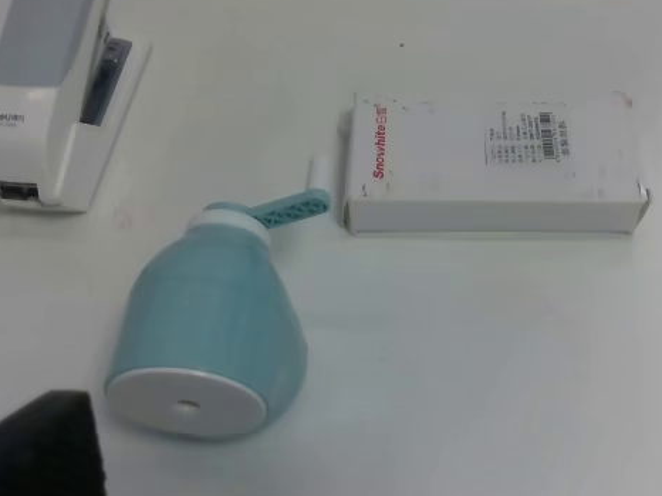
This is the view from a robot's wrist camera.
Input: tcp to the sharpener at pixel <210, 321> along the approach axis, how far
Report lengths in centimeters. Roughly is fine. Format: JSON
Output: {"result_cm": 18}
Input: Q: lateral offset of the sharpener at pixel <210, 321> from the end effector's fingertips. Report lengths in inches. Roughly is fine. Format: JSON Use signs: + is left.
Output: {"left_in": 4}
